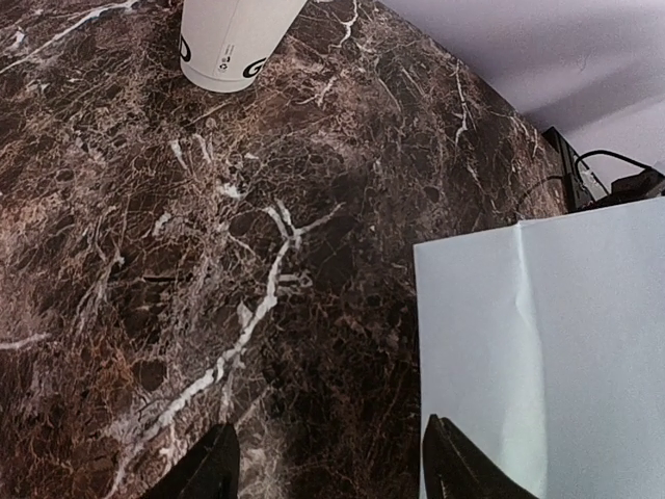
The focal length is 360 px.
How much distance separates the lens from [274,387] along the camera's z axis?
17.9 cm

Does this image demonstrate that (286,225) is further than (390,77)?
No

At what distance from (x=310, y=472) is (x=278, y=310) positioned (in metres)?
0.093

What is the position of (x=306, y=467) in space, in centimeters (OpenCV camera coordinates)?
(-1.0, 11.7, 16.9)

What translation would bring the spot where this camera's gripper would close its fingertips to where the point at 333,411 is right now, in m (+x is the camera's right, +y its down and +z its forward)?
(0.003, 0.036, 0.095)

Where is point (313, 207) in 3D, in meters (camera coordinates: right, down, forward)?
(-0.007, -0.028, 0.231)

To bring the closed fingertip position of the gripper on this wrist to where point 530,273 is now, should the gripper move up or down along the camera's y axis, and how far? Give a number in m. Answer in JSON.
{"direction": "up", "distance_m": 0.043}

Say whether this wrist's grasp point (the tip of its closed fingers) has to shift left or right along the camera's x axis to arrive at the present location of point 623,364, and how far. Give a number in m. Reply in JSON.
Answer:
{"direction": "right", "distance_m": 0.137}

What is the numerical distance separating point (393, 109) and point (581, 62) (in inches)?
15.98

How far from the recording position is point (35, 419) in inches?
4.65

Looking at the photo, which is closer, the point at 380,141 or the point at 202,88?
the point at 202,88

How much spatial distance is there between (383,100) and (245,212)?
0.186m

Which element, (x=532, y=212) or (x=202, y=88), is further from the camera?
(x=532, y=212)

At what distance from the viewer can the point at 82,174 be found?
6.66 inches

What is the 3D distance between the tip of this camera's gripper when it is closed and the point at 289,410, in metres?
0.093

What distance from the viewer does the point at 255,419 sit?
0.168 meters

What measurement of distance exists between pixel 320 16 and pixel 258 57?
17.5 centimetres

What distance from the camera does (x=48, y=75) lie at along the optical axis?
17.4cm

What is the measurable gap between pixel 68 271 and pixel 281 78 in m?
0.210

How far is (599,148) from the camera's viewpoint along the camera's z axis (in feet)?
1.730

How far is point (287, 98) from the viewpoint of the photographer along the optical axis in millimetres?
257

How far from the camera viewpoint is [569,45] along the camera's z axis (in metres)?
0.401

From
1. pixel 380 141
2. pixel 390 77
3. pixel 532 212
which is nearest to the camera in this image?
pixel 380 141

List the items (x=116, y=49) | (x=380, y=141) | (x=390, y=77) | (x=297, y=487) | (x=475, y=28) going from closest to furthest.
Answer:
(x=297, y=487)
(x=116, y=49)
(x=380, y=141)
(x=390, y=77)
(x=475, y=28)

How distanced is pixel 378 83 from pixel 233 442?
32.5 centimetres

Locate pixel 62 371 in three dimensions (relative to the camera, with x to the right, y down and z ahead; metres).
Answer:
(-0.126, 0.058, 0.133)

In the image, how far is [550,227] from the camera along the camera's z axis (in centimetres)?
15.1
